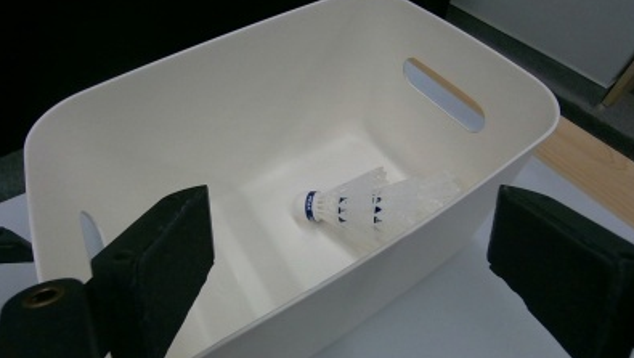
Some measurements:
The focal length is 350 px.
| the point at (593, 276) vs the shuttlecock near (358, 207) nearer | The point at (593, 276). |
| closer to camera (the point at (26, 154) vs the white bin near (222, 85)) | The point at (26, 154). |
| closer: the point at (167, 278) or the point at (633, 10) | The point at (167, 278). |
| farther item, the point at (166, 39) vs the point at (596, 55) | The point at (596, 55). |
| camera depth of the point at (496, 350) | 24.4 cm. |
